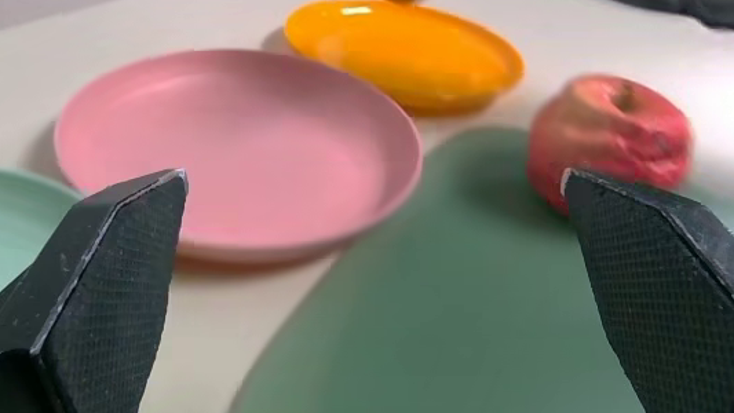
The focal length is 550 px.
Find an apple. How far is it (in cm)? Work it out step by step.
Location: (609, 125)
Edges: (530, 156), (686, 118)
Apparent size = √((686 − 530)² + (156 − 118)²) = 161 px
True size ≈ 7.5 cm
Distance from the camera = focal length × true size / apparent size = 550 × 7.5 / 161 = 25.6 cm
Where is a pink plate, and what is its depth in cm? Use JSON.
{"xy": [296, 156], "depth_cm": 30.8}
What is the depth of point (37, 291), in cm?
6.2
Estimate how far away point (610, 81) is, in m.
0.282
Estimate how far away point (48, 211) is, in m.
0.234
